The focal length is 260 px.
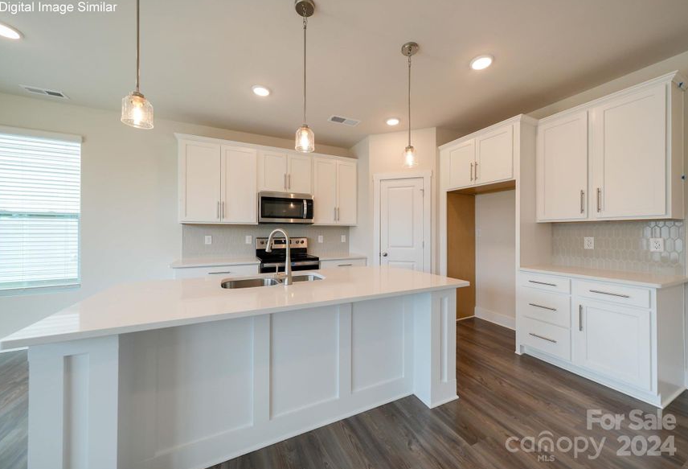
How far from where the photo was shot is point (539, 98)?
110 inches

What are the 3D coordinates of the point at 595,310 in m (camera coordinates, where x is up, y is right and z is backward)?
(-0.63, 2.08, -2.15)

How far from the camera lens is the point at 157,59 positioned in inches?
86.8

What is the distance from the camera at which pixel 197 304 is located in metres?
1.33

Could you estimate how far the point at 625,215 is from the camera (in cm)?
215

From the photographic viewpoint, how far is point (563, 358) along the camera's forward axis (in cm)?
235

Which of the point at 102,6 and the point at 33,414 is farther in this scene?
the point at 102,6

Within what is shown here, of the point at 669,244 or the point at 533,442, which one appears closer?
the point at 533,442

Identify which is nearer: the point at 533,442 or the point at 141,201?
the point at 533,442

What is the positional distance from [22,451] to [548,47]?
439 cm

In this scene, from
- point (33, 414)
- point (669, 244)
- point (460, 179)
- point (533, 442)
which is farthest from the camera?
point (460, 179)

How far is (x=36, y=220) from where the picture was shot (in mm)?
2904

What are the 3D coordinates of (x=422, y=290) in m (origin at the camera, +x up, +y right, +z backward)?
(-0.36, 0.51, -1.70)

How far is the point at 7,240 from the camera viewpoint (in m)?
2.80

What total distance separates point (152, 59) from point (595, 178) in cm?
396

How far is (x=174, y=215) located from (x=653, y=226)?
5.02m

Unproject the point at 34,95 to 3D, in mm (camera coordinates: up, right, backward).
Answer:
(1471, -3274, -2803)

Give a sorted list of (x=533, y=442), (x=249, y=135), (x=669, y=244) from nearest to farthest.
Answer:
(x=533, y=442)
(x=669, y=244)
(x=249, y=135)

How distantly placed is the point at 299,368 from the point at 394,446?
0.72m

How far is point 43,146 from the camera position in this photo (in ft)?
9.56

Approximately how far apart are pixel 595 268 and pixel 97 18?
181 inches

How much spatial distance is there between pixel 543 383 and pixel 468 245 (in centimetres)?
190

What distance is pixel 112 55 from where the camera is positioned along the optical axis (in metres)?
2.16
